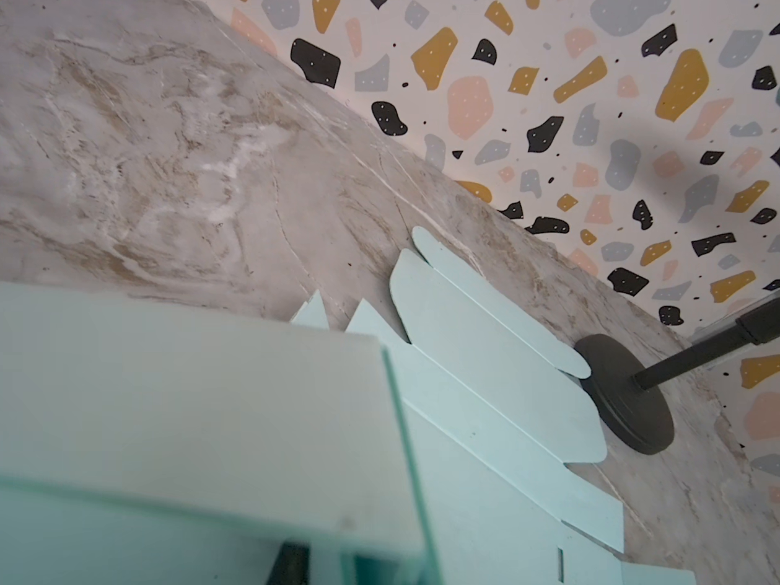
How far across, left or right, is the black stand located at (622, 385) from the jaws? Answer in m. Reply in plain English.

Laterally, the black stand located at (622, 385) lies away from the gripper tips by 0.273 metres right.

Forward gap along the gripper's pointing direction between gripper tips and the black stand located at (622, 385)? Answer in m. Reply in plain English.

Depth-wise, along the approach, the black stand located at (622, 385) lies in front of the fingers by 0.254 metres.

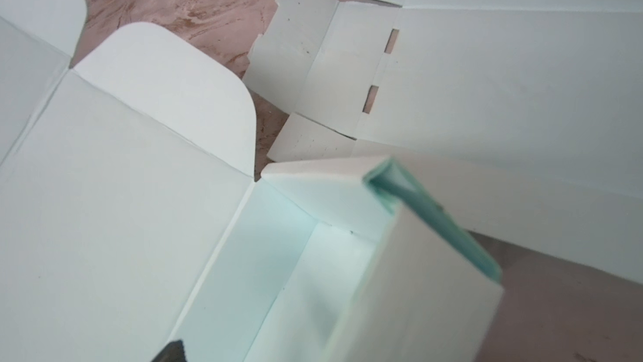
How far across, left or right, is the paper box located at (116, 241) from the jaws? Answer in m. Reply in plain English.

Laterally, the paper box located at (116, 241) lies away from the gripper tips by 0.081 metres left.

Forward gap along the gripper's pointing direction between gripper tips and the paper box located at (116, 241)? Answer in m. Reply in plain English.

Depth-wise, along the approach, the paper box located at (116, 241) lies in front of the fingers by 0.054 metres.

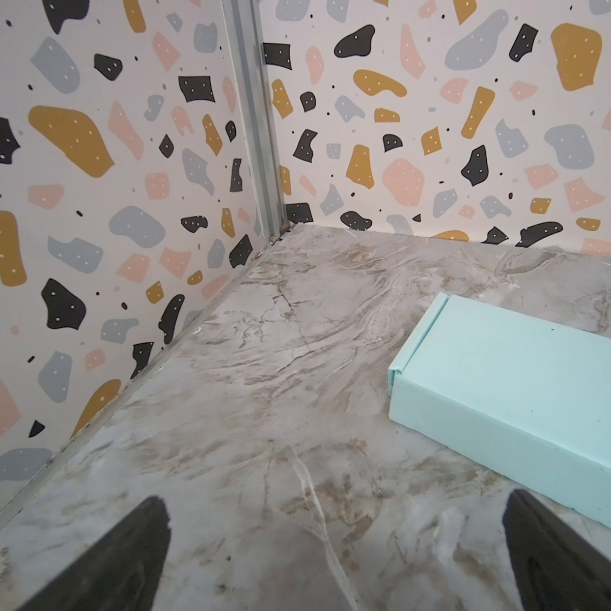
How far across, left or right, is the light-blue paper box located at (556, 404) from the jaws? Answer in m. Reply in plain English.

Laterally, the light-blue paper box lies away from the gripper tips by 0.131 metres right.

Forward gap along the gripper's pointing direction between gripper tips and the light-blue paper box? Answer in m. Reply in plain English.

Depth-wise, along the approach, the light-blue paper box lies in front of the fingers by 0.096 metres.

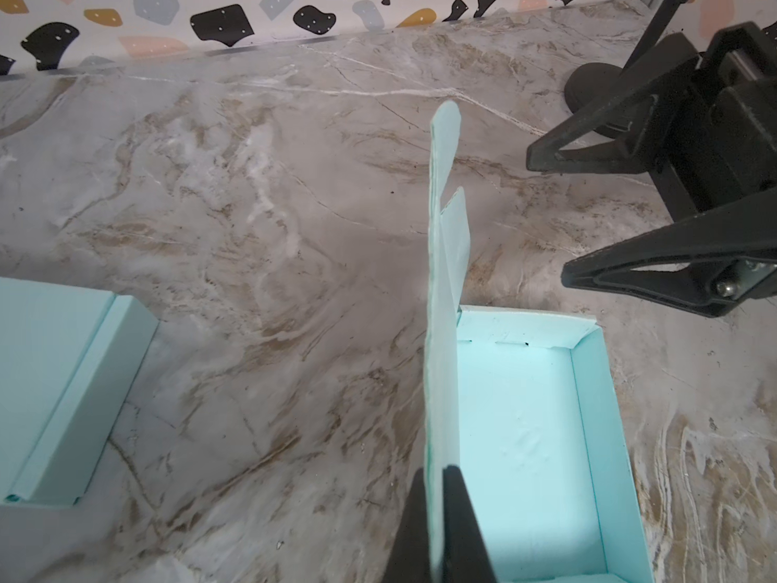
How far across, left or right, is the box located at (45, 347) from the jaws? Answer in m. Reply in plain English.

Laterally, the box located at (45, 347) lies away from the gripper tips by 0.208 metres left.

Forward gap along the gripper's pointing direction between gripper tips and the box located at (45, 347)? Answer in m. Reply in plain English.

Depth-wise, along the approach, the box located at (45, 347) lies in front of the fingers by 0.097 metres.

